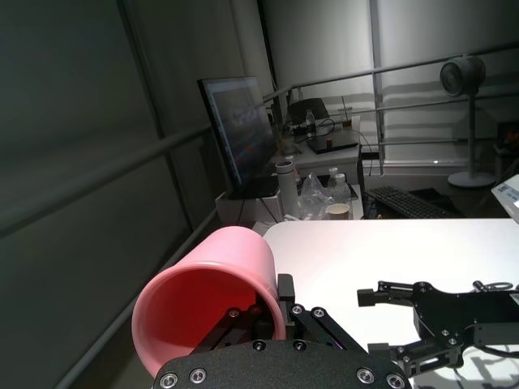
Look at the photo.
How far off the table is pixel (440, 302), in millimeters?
122 mm.
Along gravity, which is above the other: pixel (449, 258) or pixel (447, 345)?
Pixel (447, 345).
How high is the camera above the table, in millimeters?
348 mm.
